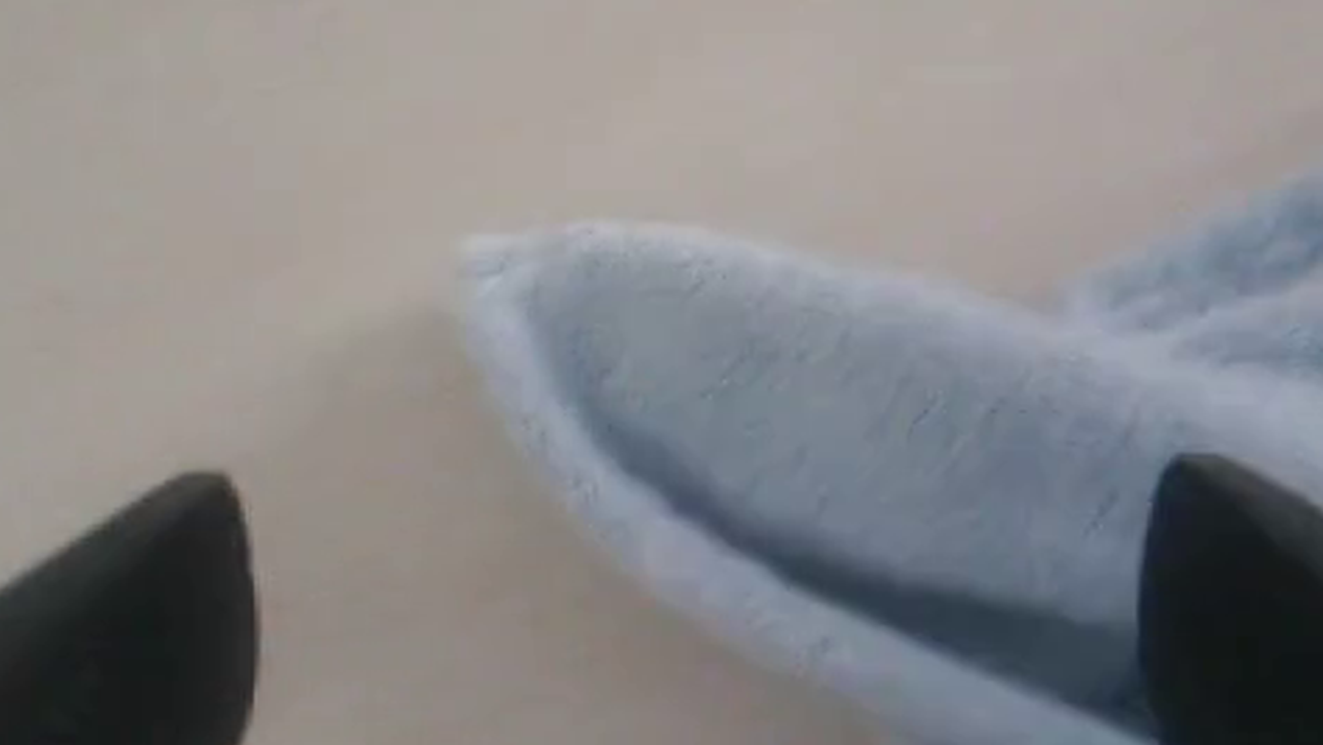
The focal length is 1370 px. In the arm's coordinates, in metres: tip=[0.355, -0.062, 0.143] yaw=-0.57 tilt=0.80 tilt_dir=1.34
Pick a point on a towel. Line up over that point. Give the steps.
Towel: pixel (883, 478)
Going straight down, the gripper lands at: (974, 737)
Offset right in the picture ≈ -0.006 m
Offset up in the picture ≈ 0.039 m
Picture right, in the arm's axes = (cos(yaw), sin(yaw)) = (cos(-0.57), sin(-0.57)) = (0.842, -0.540)
Picture up, in the arm's axes = (-sin(yaw), cos(yaw)) = (0.540, 0.842)
Move = offset right * picture right + offset up * picture up = -0.006 * (0.842, -0.540) + 0.039 * (0.540, 0.842) = (0.016, 0.036) m
Goal = tip + move = (0.355, -0.062) + (0.016, 0.036) = (0.371, -0.026) m
Distance to move = sqrt(0.016^2 + 0.036^2) = 0.039 m
Lined up before moving (within 0.02 m)? 0.039 >= 0.02, so no
